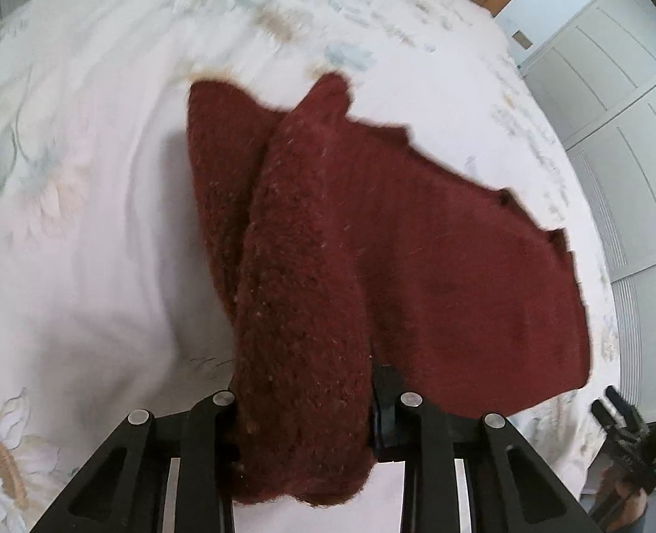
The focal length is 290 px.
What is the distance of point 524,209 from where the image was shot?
0.987ft

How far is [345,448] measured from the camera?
0.068 metres

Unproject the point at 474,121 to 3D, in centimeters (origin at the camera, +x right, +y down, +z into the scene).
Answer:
(23.1, -22.6, 36.9)

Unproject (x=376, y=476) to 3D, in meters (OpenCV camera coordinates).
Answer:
(0.035, 0.144, 0.159)

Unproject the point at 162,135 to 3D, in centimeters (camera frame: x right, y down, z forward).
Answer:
(-11.9, -9.6, 16.8)

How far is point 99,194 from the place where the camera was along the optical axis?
139 millimetres

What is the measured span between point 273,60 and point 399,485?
15.62 inches

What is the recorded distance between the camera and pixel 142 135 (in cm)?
16.1

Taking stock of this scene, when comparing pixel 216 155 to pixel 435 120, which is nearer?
pixel 216 155

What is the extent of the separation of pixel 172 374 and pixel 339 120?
214 millimetres

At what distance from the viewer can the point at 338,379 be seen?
2.95 inches

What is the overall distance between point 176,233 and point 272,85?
0.552 ft

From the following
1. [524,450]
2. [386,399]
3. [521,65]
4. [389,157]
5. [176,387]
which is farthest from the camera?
[521,65]

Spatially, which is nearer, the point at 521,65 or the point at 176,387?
the point at 176,387

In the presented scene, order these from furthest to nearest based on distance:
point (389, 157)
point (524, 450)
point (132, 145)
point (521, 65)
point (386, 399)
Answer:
point (521, 65) > point (389, 157) > point (132, 145) > point (386, 399) > point (524, 450)

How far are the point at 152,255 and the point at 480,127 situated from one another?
1.534 ft

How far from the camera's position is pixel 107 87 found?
15.8cm

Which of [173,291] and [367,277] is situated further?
[367,277]

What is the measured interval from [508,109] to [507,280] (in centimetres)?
53.9

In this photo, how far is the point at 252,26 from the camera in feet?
0.830

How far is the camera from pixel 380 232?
0.191 m

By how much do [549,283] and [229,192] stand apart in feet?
1.158

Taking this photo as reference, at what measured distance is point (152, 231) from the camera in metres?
0.149
